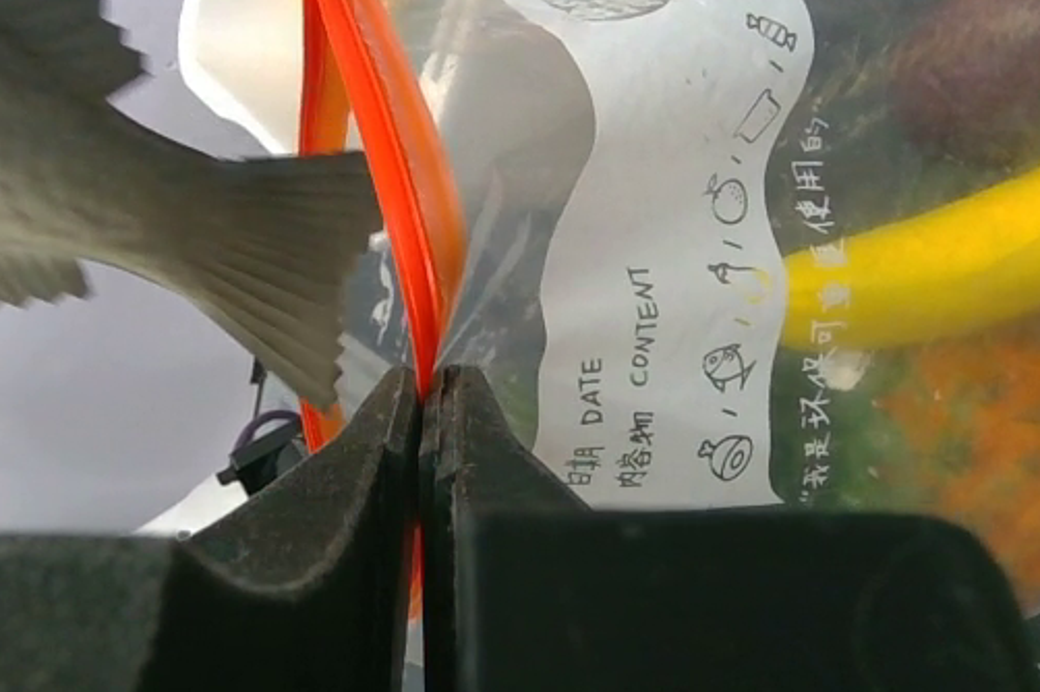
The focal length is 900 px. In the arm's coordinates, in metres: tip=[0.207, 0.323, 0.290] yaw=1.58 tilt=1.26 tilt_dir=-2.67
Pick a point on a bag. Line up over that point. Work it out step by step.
Bag: pixel (794, 156)
Spot straight below the gripper: (544, 385)
Gap right in the picture ≈ 0.022 m
Gap up in the picture ≈ 0.047 m
Picture right, in the arm's axes = (cos(yaw), sin(yaw)) = (cos(1.58), sin(1.58)) = (-0.009, 1.000)
Picture up, in the arm's axes = (-sin(yaw), cos(yaw)) = (-1.000, -0.009)
Move = gap right · picture right + gap up · picture up = 0.022 · (-0.009, 1.000) + 0.047 · (-1.000, -0.009) = (-0.047, 0.022) m
Goal = tip + move = (0.207, 0.323) + (-0.047, 0.022) = (0.160, 0.345) m
Distance to move = √((-0.047)² + 0.022²) = 0.052 m
Lined up already (within 0.02 m)? 0.052 ≥ 0.02, so no
